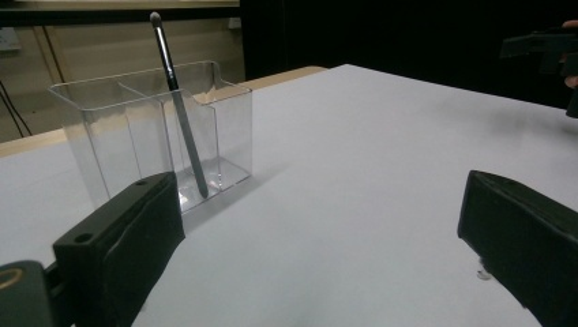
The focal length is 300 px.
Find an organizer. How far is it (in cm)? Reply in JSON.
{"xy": [123, 132], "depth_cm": 18.1}
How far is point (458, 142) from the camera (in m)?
0.392
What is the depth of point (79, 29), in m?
1.244
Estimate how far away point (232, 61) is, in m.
2.030
